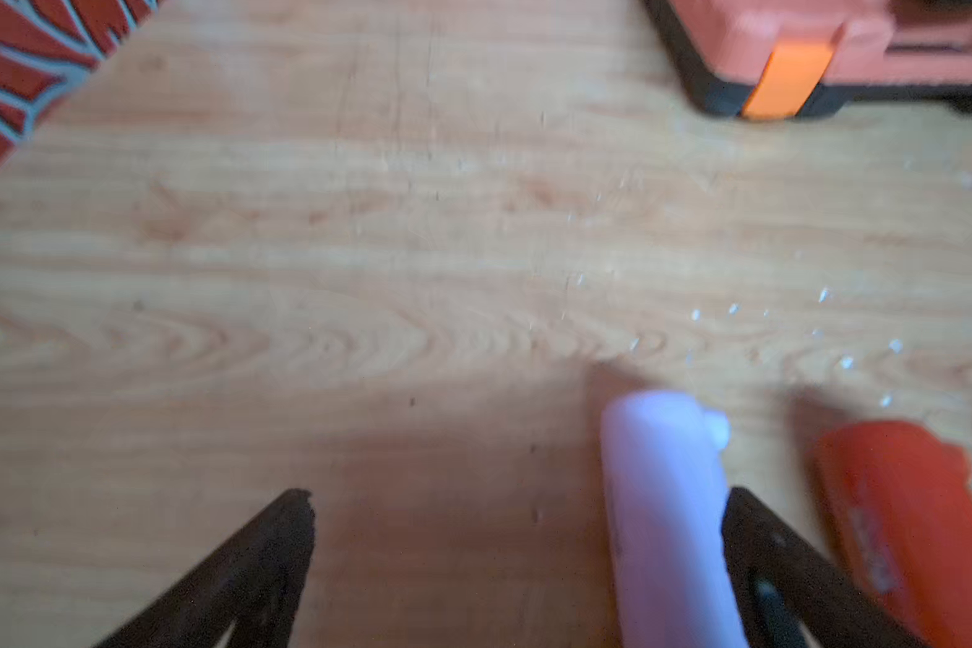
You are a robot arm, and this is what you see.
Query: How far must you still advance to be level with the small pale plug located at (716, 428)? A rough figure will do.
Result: roughly 4 cm
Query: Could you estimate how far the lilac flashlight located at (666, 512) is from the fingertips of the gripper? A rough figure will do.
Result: roughly 5 cm
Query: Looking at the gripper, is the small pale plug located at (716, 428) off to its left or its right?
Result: right
